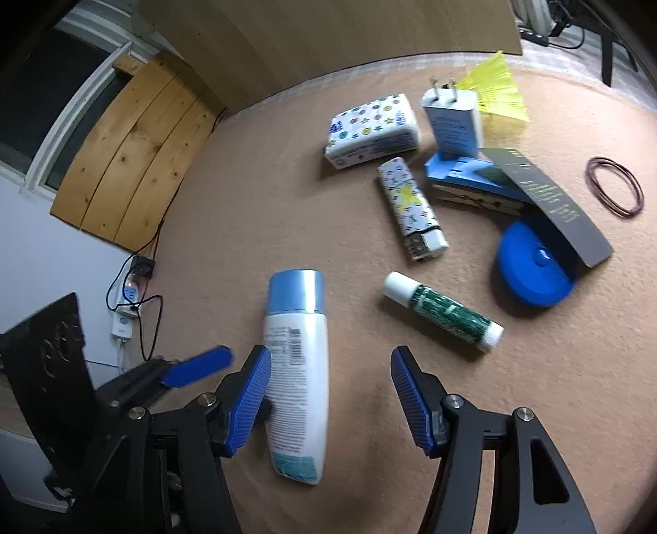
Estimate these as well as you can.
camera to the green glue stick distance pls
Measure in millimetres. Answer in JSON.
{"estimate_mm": 122}

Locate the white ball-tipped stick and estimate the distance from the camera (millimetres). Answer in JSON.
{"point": null, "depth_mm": null}

